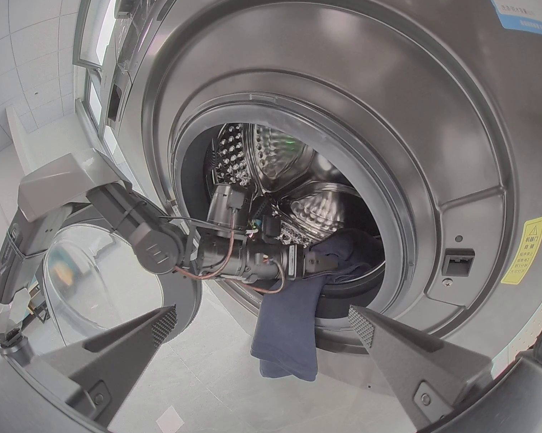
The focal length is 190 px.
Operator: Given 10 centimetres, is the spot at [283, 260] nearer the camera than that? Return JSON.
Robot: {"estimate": false}
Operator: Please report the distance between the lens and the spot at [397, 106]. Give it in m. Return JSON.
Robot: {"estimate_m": 0.078}
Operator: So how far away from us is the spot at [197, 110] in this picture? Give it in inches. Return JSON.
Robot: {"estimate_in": 6.0}
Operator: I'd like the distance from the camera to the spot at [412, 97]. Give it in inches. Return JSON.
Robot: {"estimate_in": 2.8}
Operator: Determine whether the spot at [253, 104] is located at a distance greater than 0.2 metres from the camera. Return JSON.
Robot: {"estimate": false}
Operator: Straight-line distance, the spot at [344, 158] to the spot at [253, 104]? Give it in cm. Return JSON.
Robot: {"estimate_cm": 7.3}
